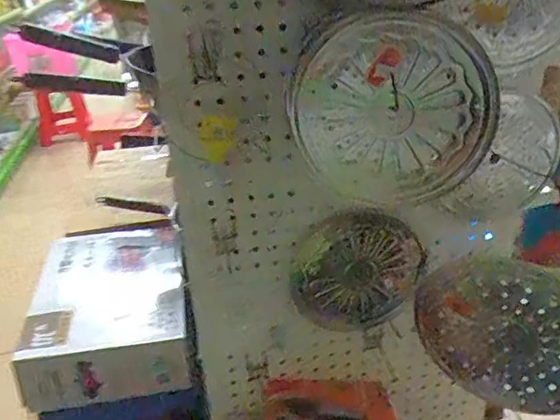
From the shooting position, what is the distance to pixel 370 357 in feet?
3.51

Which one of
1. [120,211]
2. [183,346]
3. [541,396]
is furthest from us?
[120,211]

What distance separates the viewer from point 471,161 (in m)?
0.71

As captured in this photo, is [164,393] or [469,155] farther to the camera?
[164,393]

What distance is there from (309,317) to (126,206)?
0.65 meters

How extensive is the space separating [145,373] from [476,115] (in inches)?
30.54

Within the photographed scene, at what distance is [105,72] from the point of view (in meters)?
1.02

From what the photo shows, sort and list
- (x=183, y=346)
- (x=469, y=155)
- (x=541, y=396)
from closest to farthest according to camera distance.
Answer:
1. (x=469, y=155)
2. (x=541, y=396)
3. (x=183, y=346)

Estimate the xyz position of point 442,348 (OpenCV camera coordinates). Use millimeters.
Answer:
(314, 268, 1024)

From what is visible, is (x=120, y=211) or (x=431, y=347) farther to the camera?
(x=120, y=211)

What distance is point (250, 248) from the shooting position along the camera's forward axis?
0.91 metres

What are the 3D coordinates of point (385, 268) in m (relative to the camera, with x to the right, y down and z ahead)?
(0.193, 0.107, 0.969)

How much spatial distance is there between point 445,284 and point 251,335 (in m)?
0.37

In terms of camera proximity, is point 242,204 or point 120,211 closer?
point 242,204

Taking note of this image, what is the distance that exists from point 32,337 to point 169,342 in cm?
26.6

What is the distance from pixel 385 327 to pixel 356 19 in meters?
0.62

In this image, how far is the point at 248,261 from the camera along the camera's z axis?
916 mm

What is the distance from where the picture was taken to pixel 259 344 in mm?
1022

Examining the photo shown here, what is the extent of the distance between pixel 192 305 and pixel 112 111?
194.4 cm

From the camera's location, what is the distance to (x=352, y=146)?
0.72 m

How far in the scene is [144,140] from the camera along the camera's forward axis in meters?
2.25

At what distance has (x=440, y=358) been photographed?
40.65 inches

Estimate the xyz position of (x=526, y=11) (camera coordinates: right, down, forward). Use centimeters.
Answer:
(37.1, -29.8, 79.0)
